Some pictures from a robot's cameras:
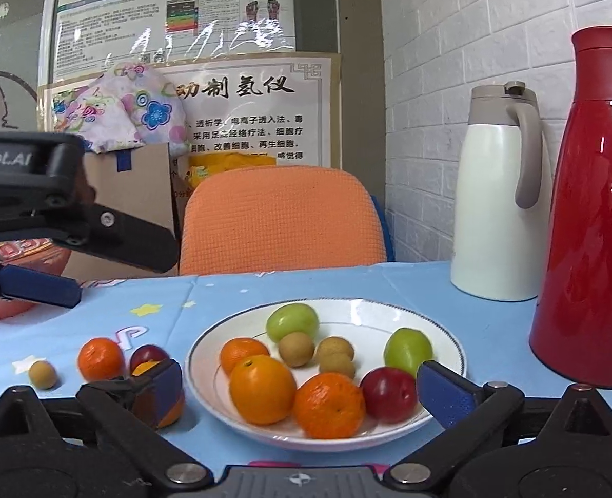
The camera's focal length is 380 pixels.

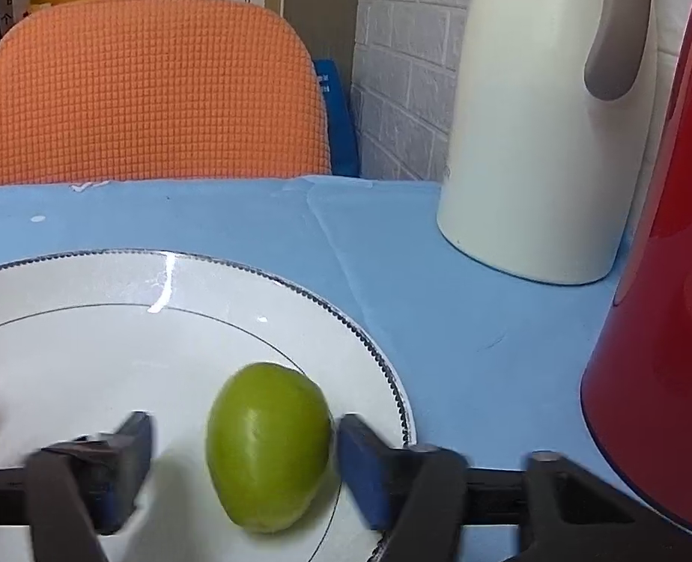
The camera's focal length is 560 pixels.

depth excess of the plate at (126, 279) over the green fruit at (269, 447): 9.6 cm
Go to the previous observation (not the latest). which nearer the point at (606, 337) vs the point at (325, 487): the point at (325, 487)
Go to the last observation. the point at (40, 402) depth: 18.1 cm
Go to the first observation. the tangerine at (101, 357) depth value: 25.9 cm
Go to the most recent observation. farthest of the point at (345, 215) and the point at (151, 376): the point at (345, 215)
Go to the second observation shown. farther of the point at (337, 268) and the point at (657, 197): the point at (337, 268)
